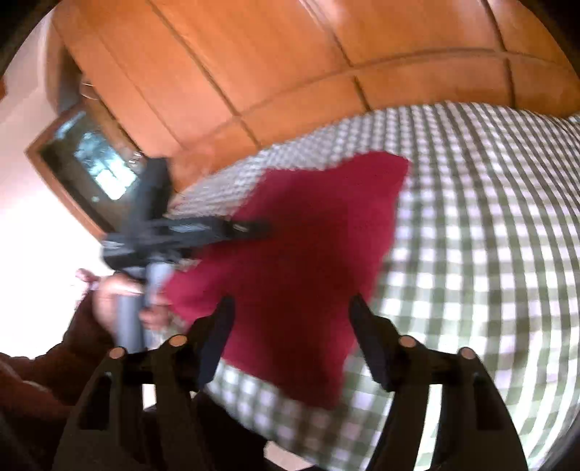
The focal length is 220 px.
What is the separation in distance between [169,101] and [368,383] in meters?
1.02

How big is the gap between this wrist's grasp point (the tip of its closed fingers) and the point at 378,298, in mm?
87

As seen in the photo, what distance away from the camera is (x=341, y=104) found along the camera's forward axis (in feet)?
1.64

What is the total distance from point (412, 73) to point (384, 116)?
0.15m

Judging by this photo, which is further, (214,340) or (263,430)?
(263,430)

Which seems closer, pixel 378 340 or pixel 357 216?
pixel 378 340

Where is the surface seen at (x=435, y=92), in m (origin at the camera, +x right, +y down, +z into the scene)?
(0.340, -0.349, 0.347)

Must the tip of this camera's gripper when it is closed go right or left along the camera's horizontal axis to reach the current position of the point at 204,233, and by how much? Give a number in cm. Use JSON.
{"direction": "left", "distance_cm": 6.4}

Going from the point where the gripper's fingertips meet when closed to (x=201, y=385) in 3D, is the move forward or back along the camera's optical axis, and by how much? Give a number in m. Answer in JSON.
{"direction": "back", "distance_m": 0.067}

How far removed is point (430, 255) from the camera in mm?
171

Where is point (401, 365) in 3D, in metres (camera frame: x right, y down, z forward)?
(0.041, 0.045, 0.064)

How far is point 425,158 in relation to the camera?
257mm

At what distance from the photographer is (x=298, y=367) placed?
0.564 ft

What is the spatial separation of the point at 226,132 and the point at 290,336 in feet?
2.49

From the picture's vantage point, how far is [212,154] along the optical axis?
846mm

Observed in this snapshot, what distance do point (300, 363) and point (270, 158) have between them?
19.44 inches

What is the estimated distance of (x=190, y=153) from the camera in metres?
0.88

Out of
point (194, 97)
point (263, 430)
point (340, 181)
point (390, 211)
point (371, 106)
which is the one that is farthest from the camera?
point (194, 97)

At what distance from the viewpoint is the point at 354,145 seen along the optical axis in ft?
1.22

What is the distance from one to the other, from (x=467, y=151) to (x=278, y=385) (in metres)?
0.37

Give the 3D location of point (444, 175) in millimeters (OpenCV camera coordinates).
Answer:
(194, -82, 221)

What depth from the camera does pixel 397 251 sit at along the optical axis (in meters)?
0.19

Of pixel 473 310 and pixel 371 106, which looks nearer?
pixel 473 310

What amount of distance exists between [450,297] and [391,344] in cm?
10.9

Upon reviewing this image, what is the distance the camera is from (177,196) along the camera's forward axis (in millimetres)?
817

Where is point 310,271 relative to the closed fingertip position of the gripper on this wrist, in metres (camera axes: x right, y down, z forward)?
(0.020, -0.005, 0.097)

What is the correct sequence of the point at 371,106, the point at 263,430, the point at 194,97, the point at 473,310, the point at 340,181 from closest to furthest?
1. the point at 473,310
2. the point at 263,430
3. the point at 340,181
4. the point at 371,106
5. the point at 194,97
